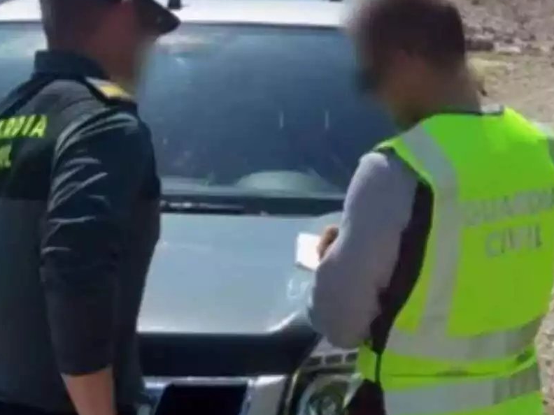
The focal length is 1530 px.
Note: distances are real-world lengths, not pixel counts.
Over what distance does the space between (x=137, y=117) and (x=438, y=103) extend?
504mm

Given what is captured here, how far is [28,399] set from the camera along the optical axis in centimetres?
252

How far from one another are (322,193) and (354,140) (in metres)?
0.25

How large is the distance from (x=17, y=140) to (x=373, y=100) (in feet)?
2.14

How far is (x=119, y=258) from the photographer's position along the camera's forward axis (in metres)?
2.40

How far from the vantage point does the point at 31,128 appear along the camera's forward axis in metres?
2.47

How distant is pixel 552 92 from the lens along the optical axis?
19268mm

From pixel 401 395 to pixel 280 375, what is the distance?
50cm

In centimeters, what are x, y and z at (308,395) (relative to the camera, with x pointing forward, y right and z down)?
(311, 6, 38)

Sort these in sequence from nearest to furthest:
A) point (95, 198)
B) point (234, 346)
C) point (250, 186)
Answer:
point (95, 198), point (234, 346), point (250, 186)

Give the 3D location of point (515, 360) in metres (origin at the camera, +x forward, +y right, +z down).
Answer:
(2.70, 0.42, 0.27)

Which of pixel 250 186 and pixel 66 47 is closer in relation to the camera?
pixel 66 47

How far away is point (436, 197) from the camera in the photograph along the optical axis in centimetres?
248

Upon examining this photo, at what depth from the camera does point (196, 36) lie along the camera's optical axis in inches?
178

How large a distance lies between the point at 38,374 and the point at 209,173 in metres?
1.67

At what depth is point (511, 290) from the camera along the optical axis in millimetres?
2610

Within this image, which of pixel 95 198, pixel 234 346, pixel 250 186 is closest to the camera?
pixel 95 198

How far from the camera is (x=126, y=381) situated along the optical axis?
2561 millimetres

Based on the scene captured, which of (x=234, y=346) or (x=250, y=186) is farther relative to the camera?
(x=250, y=186)

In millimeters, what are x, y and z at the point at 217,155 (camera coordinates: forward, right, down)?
(4168, -163, -142)

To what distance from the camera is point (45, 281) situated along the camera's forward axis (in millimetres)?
2363

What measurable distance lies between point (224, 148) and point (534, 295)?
1.67 metres

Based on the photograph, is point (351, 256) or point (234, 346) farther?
point (234, 346)
